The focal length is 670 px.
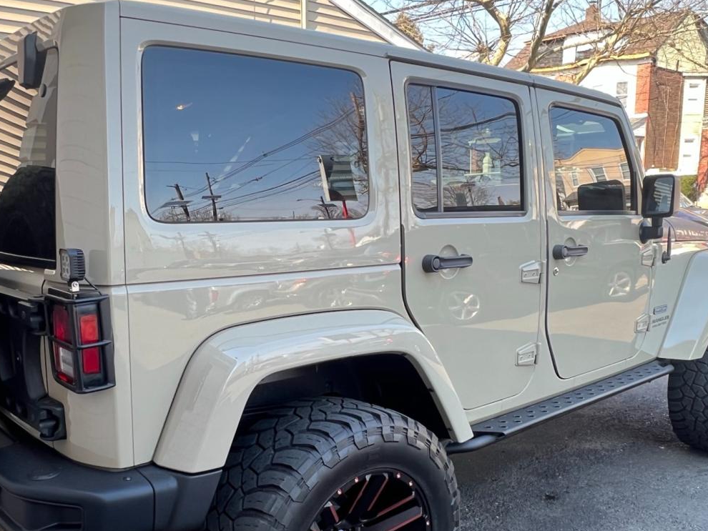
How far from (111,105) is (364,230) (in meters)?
0.92

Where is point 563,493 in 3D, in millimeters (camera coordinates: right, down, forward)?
(1142, 1253, 3676)

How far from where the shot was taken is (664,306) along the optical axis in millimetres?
3874

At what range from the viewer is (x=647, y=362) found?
385 cm

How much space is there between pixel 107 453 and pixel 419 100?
5.51 feet

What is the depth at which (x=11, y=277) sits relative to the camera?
2.09m

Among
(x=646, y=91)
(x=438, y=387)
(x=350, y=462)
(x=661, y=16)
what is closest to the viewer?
(x=350, y=462)

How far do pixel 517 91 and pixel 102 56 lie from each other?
1884 millimetres

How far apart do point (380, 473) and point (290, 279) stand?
70 cm

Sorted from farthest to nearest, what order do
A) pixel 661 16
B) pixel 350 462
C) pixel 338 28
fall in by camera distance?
pixel 661 16, pixel 338 28, pixel 350 462

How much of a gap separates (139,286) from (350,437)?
31.0 inches

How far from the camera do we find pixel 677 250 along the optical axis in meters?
3.93

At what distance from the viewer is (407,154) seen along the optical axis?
8.13ft

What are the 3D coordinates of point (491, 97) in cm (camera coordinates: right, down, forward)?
(57, -70, 293)

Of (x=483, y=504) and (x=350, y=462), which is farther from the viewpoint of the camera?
(x=483, y=504)

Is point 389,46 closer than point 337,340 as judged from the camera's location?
No

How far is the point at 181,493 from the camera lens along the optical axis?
5.84ft

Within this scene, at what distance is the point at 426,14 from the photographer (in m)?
14.0

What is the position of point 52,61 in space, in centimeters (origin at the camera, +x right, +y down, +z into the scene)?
(-86, -58, 188)

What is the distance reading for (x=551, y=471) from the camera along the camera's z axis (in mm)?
3961

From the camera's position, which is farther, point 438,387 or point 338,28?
point 338,28

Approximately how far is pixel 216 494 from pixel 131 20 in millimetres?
1367

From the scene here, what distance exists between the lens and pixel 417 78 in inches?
101
